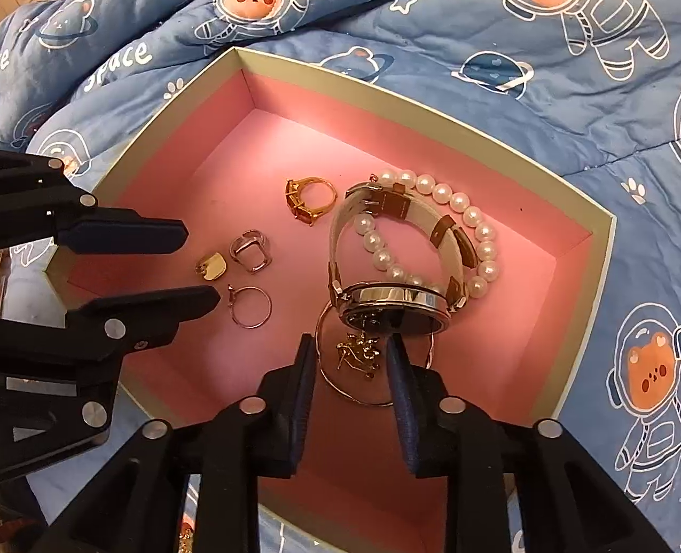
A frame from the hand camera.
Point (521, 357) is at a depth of 5.1 inches.
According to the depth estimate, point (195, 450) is 2.5 inches from the camera.
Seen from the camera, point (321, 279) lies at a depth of 5.7 inches.
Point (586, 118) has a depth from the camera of 5.8 inches.
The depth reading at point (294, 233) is 6.0 inches.
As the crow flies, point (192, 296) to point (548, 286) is 6.2 inches.
